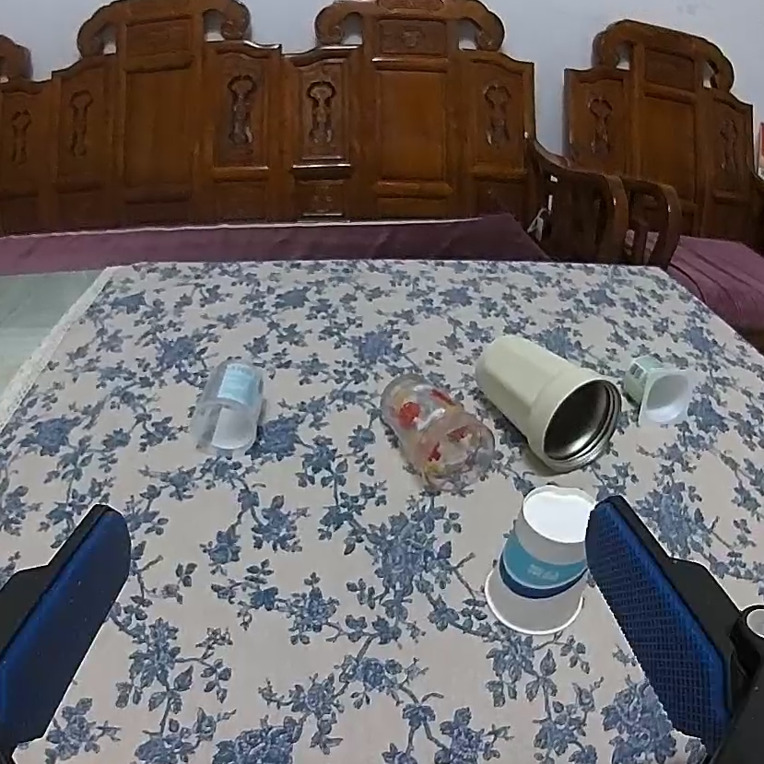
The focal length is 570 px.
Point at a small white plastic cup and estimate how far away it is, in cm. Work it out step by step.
Position in the image: (225, 417)
Endpoints: (219, 451), (237, 358)
Apparent size = sqrt((237 - 219)^2 + (451 - 358)^2) = 95 px
Physical size: about 8.7 cm
Depth = focal length * physical size / apparent size = 570 * 8.7 / 95 = 52.2 cm
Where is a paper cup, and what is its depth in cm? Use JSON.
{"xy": [537, 579], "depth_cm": 31.4}
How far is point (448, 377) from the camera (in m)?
0.616
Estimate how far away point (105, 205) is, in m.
1.491
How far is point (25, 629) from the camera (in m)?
0.067
